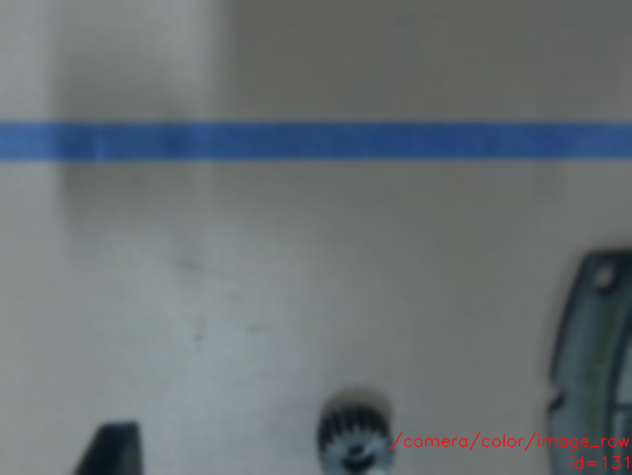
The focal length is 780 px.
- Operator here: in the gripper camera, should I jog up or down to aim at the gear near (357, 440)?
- Down.
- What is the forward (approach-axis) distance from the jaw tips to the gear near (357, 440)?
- 5.6 cm.
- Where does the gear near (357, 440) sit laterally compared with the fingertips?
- 0.1 cm to the left.
